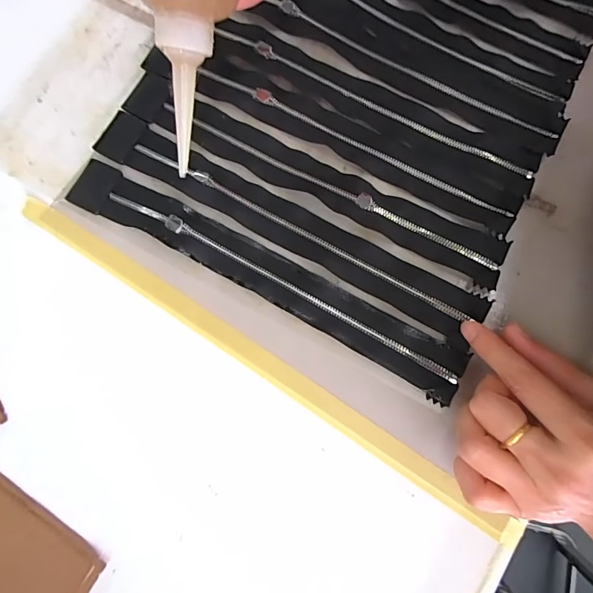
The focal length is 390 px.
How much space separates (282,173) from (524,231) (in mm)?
171

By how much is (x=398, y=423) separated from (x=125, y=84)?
311 millimetres

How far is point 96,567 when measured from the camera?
0.24 meters

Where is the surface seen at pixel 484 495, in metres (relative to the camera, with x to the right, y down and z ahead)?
(0.098, 0.103, 0.201)

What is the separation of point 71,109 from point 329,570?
18.02 inches

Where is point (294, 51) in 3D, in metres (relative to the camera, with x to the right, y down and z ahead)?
(-0.001, -0.187, 0.289)

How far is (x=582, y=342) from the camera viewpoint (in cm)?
24.1

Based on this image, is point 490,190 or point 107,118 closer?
point 490,190

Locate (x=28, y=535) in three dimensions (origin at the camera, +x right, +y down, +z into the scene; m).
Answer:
(-0.160, 0.143, 0.249)

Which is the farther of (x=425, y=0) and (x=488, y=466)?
(x=425, y=0)

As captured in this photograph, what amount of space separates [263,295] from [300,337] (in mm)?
38

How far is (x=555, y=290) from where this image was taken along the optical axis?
24.7 cm

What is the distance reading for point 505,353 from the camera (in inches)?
8.36

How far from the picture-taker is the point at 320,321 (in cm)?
25.3

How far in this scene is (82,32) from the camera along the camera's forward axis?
0.996ft

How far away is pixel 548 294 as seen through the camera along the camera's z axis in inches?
9.68

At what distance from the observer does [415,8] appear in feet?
0.95

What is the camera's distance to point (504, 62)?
0.28 m

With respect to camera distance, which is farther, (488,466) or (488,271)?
(488,271)

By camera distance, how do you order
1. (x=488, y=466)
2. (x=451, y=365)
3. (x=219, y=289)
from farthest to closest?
(x=219, y=289), (x=451, y=365), (x=488, y=466)

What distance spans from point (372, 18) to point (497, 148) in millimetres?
142

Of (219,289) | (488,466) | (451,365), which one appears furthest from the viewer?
(219,289)

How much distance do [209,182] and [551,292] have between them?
24.3cm
